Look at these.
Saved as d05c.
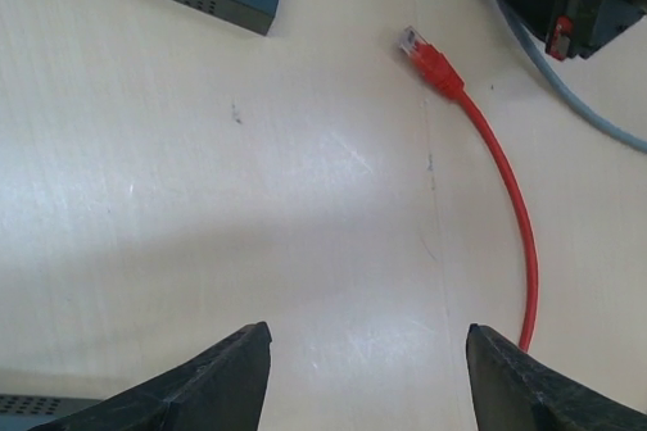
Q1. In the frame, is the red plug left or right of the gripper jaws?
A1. right

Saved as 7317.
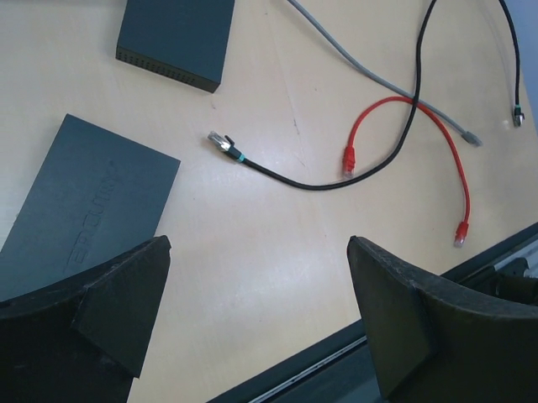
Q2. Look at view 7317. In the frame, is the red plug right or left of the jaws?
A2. right

